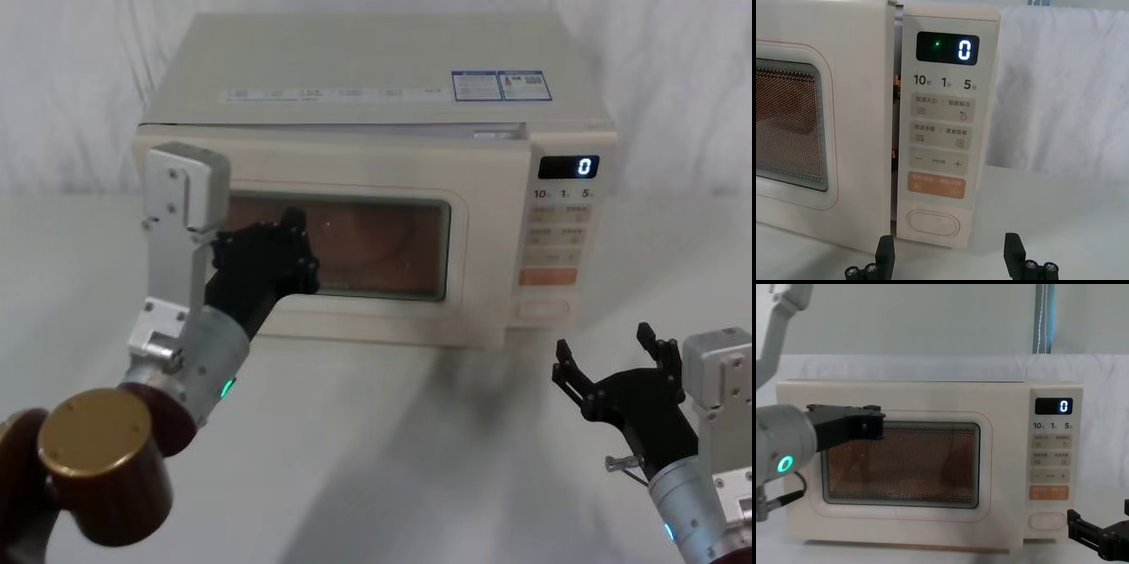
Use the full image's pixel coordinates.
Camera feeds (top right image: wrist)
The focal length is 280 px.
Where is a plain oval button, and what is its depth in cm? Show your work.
Position in the image: (934, 224)
Endpoints: (907, 219), (960, 227)
Size in pixels = sqrt((960 - 907)**2 + (227 - 219)**2) = 54 px
Physical size ~ 5.6 cm
Depth = focal length * physical size / size in pixels = 280 * 5.6 / 54 = 29.0 cm
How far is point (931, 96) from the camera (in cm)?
24.6
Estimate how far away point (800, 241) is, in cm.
31.1
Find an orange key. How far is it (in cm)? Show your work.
Position in the image: (937, 185)
Endpoints: (907, 180), (964, 189)
Size in pixels = sqrt((964 - 907)**2 + (189 - 180)**2) = 58 px
Physical size ~ 5.7 cm
Depth = focal length * physical size / size in pixels = 280 * 5.7 / 58 = 27.5 cm
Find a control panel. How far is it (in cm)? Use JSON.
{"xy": [947, 85], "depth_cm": 24.1}
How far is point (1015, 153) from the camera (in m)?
0.635
